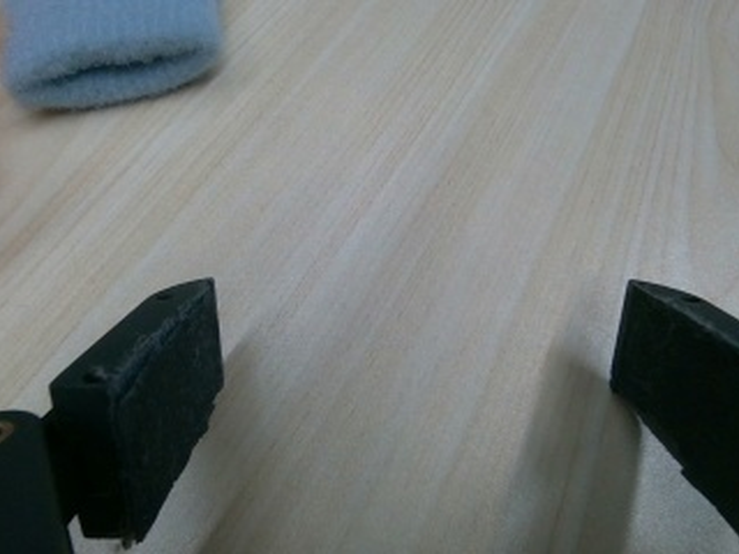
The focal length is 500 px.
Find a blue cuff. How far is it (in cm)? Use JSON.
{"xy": [98, 51], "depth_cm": 12.7}
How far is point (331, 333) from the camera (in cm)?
11.0
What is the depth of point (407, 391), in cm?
10.4
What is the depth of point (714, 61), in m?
0.151
